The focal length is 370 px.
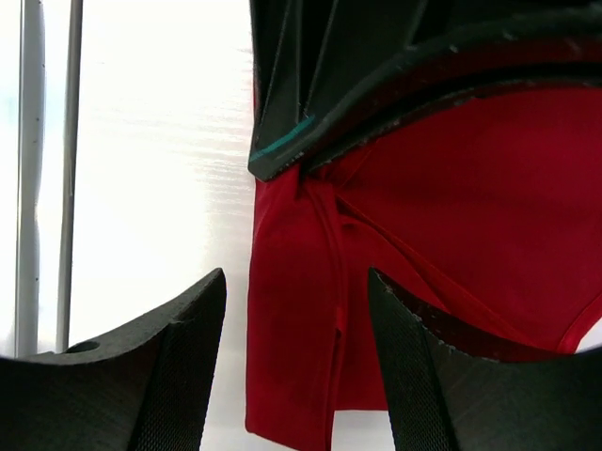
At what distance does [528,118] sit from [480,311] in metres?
0.098

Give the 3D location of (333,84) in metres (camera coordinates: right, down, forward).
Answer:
(0.010, -0.040, 0.103)

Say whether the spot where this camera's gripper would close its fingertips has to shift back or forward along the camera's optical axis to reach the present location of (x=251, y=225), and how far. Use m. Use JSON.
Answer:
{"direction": "forward", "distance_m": 0.025}

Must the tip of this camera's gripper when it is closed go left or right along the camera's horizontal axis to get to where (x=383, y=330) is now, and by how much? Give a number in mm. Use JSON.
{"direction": "right", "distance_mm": 31}

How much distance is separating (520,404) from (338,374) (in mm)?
122

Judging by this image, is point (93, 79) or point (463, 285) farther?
point (463, 285)

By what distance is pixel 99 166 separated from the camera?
0.162 metres

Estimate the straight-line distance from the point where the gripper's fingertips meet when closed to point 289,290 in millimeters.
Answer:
13

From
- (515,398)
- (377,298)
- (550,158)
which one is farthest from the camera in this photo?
(550,158)

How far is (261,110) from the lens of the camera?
0.133 m

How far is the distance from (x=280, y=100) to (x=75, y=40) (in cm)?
9.8

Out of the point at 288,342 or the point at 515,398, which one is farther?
the point at 288,342

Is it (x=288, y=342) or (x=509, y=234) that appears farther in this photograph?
(x=509, y=234)

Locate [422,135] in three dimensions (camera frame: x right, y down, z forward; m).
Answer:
(0.058, -0.042, 0.171)

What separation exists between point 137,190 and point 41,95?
55 millimetres

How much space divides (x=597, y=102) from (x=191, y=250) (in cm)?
20.8

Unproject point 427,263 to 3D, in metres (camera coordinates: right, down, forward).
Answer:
(0.063, 0.018, 0.180)

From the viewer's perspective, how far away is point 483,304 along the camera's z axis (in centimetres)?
18.9

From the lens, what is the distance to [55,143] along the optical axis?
15.8 centimetres

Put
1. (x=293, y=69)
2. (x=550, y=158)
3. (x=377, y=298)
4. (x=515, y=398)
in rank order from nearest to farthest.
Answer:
(x=515, y=398)
(x=293, y=69)
(x=377, y=298)
(x=550, y=158)

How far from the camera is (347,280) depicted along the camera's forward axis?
0.546 ft

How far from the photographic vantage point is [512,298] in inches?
7.53

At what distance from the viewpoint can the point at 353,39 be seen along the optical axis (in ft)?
0.309

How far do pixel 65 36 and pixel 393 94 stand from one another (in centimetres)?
14.1

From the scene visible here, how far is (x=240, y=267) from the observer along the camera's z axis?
0.177 m

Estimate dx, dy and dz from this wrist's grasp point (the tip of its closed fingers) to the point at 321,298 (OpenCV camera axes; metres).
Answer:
(0.012, 0.011, 0.012)

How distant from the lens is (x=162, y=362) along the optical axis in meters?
0.083
